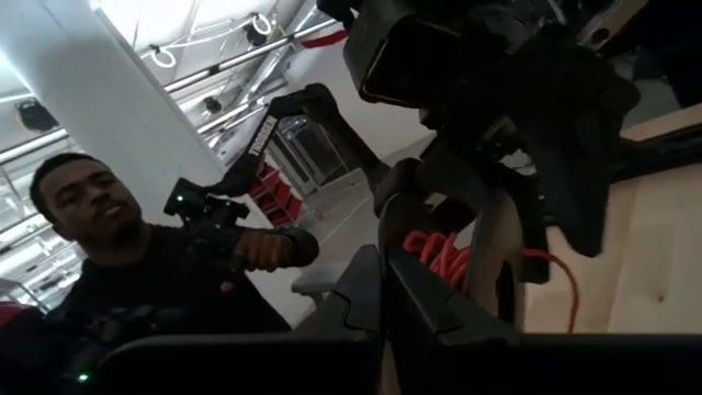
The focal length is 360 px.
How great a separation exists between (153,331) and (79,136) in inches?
85.94

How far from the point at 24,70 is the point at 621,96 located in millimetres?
2946

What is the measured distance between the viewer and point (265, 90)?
508.9cm

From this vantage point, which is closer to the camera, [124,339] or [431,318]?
[431,318]

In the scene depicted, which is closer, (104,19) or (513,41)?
(513,41)

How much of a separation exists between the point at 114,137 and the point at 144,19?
1.312 metres

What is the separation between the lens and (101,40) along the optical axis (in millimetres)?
2274

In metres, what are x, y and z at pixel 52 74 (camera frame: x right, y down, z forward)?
(-1.817, -0.753, 2.115)

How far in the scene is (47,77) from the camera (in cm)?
211.4

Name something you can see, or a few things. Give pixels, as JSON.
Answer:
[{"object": "person", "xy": [99, 230]}]

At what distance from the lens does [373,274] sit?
0.082 meters

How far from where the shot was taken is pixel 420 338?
7.1 centimetres

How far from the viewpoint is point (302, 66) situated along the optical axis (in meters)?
4.978

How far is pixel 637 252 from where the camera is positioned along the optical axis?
0.391m

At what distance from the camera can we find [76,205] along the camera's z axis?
686mm

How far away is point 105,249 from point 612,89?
0.859 m

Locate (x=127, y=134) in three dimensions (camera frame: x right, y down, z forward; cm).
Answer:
(-145.9, -41.7, 227.5)

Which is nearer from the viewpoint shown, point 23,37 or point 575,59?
point 575,59
